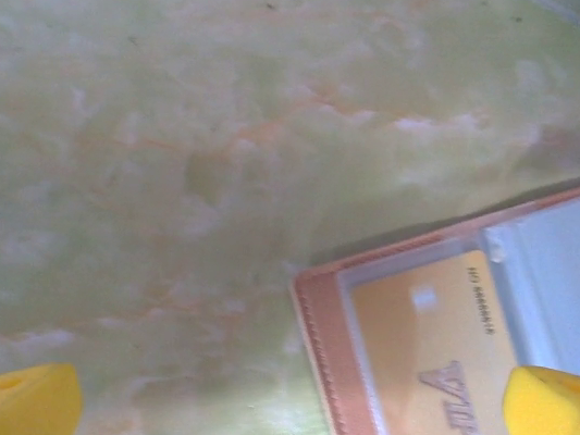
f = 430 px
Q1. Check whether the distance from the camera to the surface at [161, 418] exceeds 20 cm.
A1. no

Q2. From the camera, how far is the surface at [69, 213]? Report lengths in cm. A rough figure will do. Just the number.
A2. 14

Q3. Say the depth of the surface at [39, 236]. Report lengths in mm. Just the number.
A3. 141

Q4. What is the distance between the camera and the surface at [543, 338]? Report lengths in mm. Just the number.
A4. 165

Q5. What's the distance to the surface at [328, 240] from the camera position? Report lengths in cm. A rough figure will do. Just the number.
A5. 16

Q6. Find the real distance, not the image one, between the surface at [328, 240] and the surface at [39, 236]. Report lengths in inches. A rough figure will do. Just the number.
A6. 4

